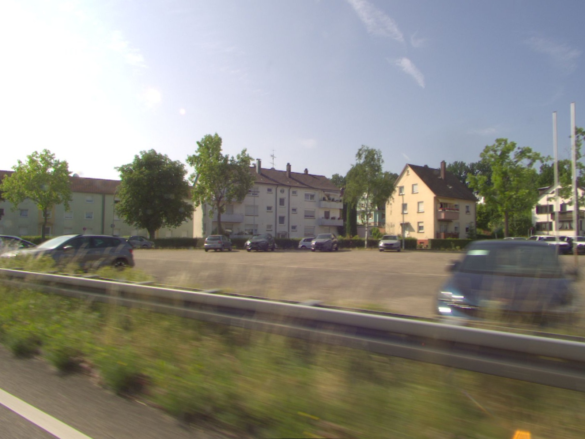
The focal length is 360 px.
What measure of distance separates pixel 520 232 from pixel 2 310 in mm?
68527

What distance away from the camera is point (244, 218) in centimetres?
5198

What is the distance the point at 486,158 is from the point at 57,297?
4337 centimetres

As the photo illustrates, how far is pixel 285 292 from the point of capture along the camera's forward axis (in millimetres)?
10314

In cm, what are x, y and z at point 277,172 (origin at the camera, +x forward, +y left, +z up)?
(5978, 241, 754)

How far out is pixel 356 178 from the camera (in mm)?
35693

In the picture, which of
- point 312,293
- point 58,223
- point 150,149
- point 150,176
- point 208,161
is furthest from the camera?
point 58,223

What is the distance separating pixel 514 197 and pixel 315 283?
3222 centimetres

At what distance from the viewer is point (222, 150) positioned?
124 feet

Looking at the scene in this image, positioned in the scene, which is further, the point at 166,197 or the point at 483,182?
the point at 166,197

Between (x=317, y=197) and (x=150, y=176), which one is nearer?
(x=150, y=176)

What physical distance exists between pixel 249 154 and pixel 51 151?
2187 cm

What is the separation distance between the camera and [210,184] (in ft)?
114

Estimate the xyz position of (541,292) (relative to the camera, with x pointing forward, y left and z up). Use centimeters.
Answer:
(441, -313, -88)

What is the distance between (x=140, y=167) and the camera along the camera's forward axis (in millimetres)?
49609

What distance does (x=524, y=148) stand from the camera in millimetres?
34740

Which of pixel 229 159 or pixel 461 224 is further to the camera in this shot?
pixel 461 224

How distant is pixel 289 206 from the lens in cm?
5571

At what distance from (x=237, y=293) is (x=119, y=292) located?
5.99 metres

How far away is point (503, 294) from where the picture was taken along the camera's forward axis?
14.7ft

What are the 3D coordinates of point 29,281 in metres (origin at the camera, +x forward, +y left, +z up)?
(5.75, 4.15, -0.94)

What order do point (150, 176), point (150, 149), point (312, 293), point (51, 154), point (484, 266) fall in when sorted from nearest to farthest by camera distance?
point (484, 266) < point (312, 293) < point (51, 154) < point (150, 176) < point (150, 149)

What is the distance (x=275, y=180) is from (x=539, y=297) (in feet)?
171
